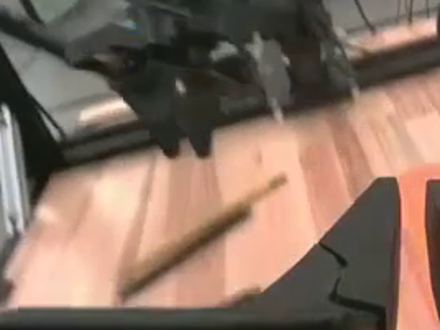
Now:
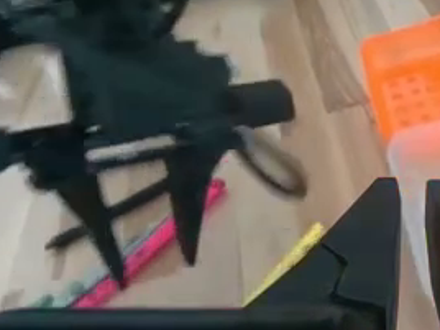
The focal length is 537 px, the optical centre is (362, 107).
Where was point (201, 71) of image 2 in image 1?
moved
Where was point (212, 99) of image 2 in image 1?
moved
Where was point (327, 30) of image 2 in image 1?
[364, 160]
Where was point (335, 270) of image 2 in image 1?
on the gripper
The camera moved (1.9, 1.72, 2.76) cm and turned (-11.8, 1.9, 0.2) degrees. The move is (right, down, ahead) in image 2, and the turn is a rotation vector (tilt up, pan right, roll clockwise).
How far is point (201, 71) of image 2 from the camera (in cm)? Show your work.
Match in image 1: it moved, so can't triangulate
Depth ≈ 25.8 cm
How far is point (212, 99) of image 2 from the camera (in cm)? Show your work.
Match in image 1: it moved, so can't triangulate
Depth ≈ 26.3 cm
